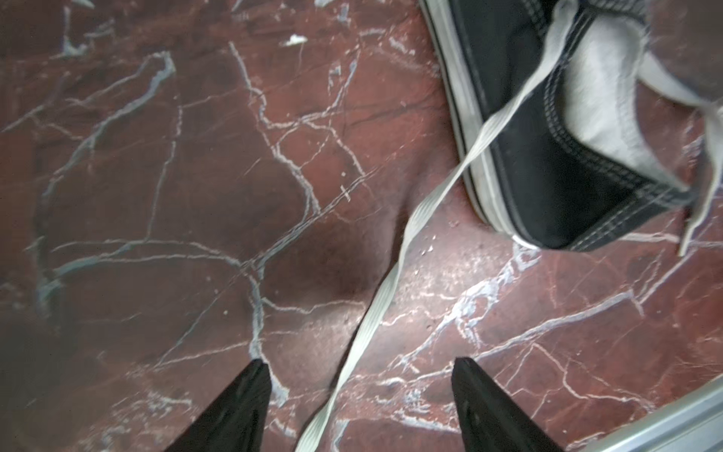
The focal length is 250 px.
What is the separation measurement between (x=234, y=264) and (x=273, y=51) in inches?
4.32

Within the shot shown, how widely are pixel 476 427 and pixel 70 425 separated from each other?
8.37 inches

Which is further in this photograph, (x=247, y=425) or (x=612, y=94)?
(x=612, y=94)

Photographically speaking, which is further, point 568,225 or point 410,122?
point 410,122

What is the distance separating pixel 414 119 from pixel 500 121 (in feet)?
0.148

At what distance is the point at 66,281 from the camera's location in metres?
0.133

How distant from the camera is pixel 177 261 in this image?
138mm

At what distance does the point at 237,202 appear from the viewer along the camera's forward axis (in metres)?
0.139

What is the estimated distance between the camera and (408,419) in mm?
162

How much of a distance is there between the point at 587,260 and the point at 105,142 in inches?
11.31

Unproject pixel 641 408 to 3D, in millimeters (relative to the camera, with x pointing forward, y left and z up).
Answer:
(180, -201, -123)

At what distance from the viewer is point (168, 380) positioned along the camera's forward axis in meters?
0.144

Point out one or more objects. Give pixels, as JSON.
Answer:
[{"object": "loose lace", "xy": [385, 289]}]

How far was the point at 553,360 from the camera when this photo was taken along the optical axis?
169mm

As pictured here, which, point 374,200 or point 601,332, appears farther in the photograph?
point 601,332

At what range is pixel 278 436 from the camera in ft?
0.506

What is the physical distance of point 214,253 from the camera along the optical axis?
140mm

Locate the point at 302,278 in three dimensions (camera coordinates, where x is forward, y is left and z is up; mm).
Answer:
(147, 33, -29)
